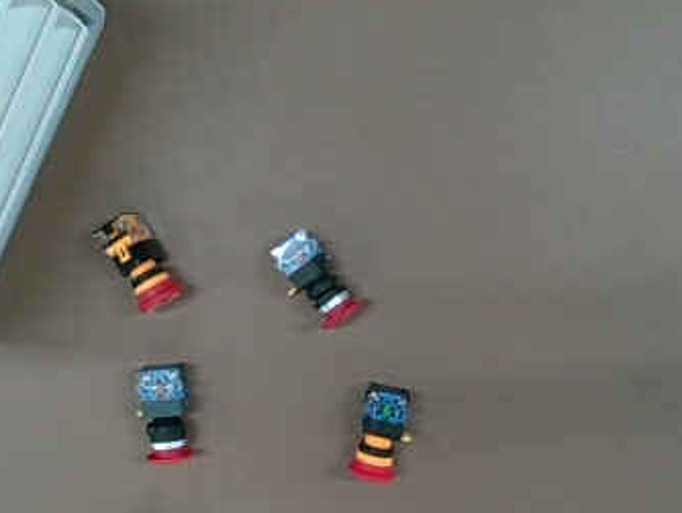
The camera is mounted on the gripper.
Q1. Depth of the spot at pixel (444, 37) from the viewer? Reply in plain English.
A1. 64.2 cm, roughly.

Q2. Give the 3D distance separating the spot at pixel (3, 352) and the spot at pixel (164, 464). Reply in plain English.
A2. Somewhere around 16.2 cm.

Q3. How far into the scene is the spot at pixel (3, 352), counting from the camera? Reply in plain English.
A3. Approximately 65.0 cm.

